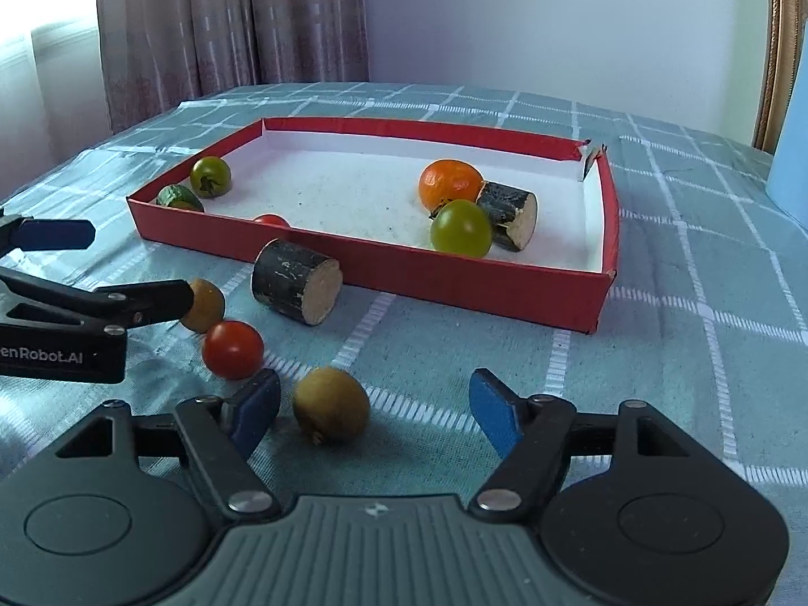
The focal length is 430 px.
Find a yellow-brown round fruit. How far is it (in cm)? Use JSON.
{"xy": [330, 405], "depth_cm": 14.1}
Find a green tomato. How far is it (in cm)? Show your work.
Pixel: (460, 229)
Opposite edges: (433, 221), (491, 233)
Span in the image = sqrt((491 - 433)**2 + (233 - 221)**2) = 59 px
Real span ~ 3.3 cm
Depth = focal length * real span / span in the image = 430 * 3.3 / 59 = 24.1 cm
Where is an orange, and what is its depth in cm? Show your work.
Pixel: (447, 180)
Opposite edges: (418, 190), (480, 175)
Span in the image = sqrt((480 - 418)**2 + (190 - 175)**2) = 64 px
Real span ~ 4.2 cm
Depth = focal length * real span / span in the image = 430 * 4.2 / 64 = 28.2 cm
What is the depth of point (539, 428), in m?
0.08
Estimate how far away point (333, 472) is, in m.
0.14
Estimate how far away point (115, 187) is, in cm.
38.6
